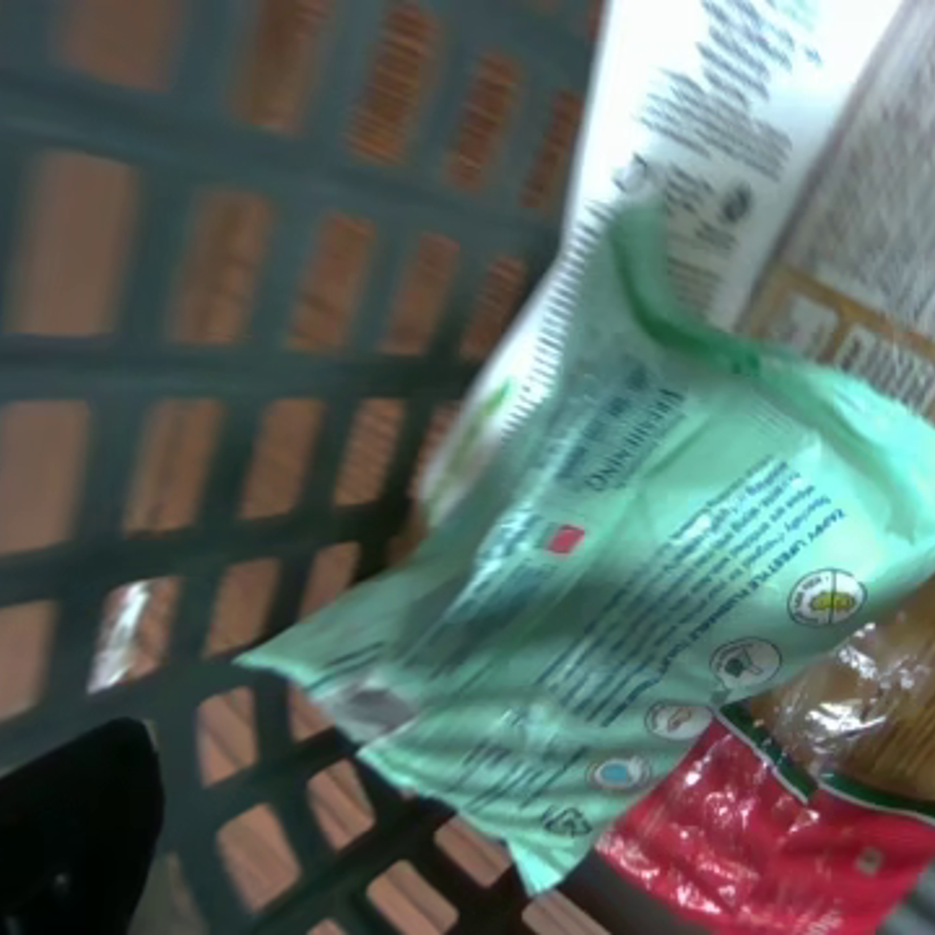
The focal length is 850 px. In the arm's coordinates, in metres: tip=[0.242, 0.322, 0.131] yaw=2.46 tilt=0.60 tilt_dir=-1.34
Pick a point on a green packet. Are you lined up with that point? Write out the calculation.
Green packet: at (720, 505)
Going straight down, the gripper lands at: (740, 635)
Gap right in the image ≈ 0.000 m
Gap up in the image ≈ 0.024 m
Image right, in the arm's axes = (cos(yaw), sin(yaw)) = (cos(2.46), sin(2.46)) = (-0.777, 0.630)
Image up, in the arm's axes = (-sin(yaw), cos(yaw)) = (-0.630, -0.777)
Move = gap right * image right + gap up * image up = 0.000 * (-0.777, 0.630) + 0.024 * (-0.630, -0.777) = (-0.015, -0.019) m
Goal = tip + move = (0.242, 0.322) + (-0.015, -0.019) = (0.227, 0.303) m
Distance to move = sqrt((-0.015)^2 + (-0.019)^2) = 0.024 m
Lined up (within 0.02 m)? 0.024 >= 0.02, so no
